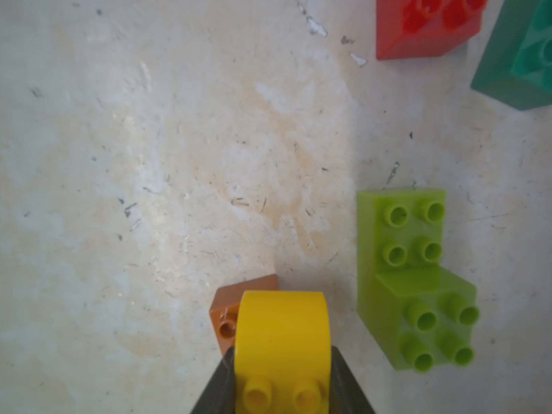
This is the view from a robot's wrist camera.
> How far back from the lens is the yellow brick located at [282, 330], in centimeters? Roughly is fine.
7
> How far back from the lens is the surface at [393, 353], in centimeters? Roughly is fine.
9
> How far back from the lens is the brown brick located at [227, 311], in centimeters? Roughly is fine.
10
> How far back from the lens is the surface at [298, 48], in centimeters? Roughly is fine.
10
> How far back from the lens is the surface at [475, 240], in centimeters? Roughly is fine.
12
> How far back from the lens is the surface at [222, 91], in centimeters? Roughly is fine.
10
